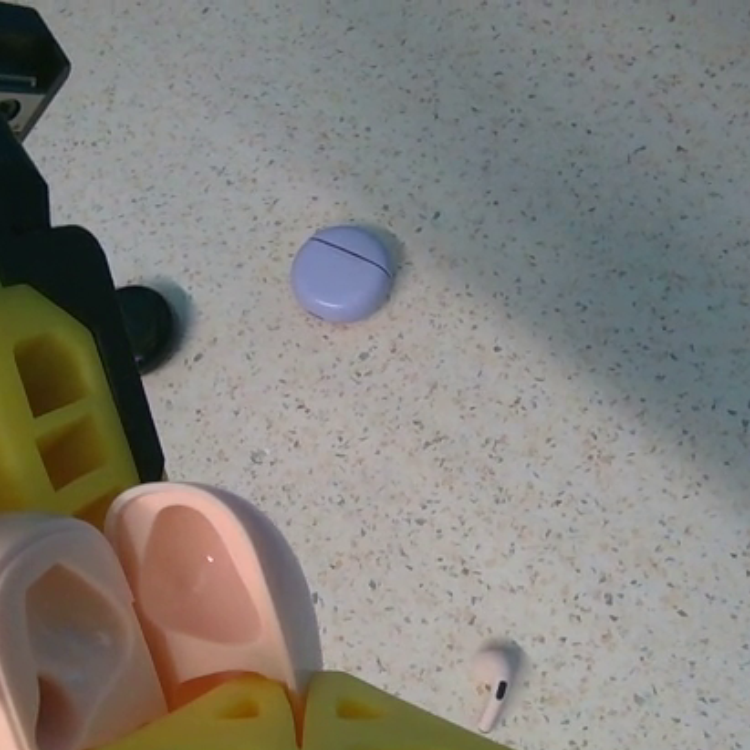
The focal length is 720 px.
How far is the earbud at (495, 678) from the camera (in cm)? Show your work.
Physical span ≈ 3.0 cm
Edge pixels: (495, 645), (495, 723)
Span in the image = 723 - 645 = 78 px
Depth = focal length · physical span / span in the image = 720 · 3.0 / 78 = 27.7 cm
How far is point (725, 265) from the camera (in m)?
0.326
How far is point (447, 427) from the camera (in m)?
0.331
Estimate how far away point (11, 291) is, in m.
0.094
